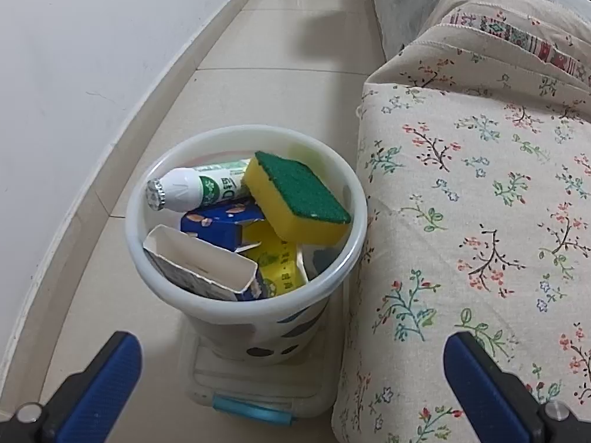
Operator: From the viewpoint of the camera, is the white bottle at x=180, y=190 to the right or left of the floral cloth at x=529, y=163?
Robot: left
Operator: With fingers that open to 0.08 meters, is the white bottle at x=180, y=190 narrow enough for the gripper to close around it?
Robot: Yep
Operator: Which horizontal direction in the frame leads the blue carton at x=223, y=224 to the floral cloth at x=529, y=163?
Robot: right
